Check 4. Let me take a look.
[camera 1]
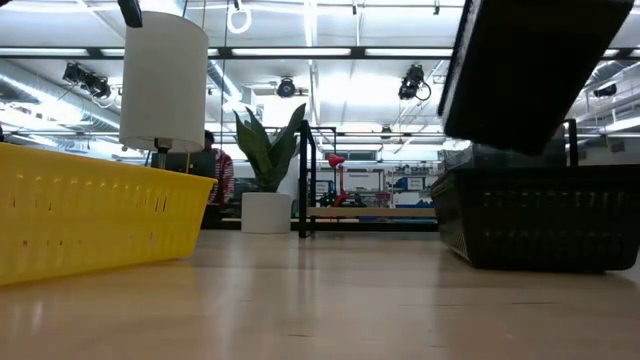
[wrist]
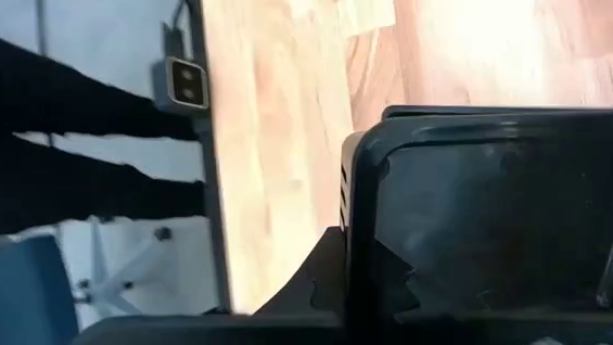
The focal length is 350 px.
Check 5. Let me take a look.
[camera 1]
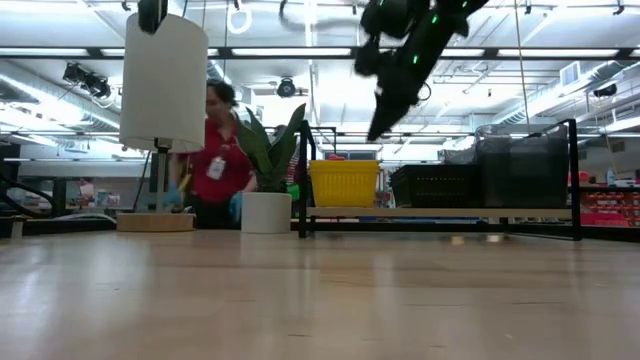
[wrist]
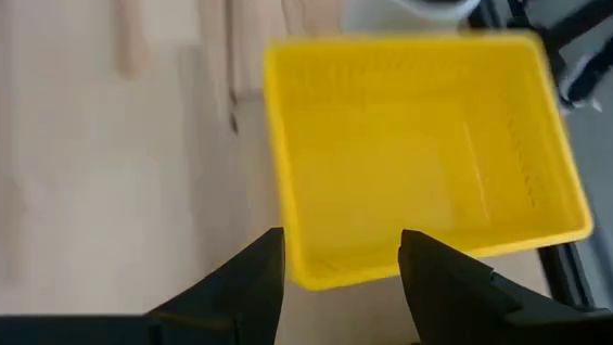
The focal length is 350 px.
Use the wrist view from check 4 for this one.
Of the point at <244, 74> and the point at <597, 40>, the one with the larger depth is the point at <244, 74>.
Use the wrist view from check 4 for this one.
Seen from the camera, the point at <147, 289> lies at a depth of 134.1 cm.
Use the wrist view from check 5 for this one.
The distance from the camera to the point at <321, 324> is 20.7 cm.
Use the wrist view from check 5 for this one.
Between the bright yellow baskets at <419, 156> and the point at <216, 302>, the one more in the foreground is the point at <216, 302>.
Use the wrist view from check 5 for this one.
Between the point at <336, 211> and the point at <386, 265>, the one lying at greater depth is the point at <336, 211>.
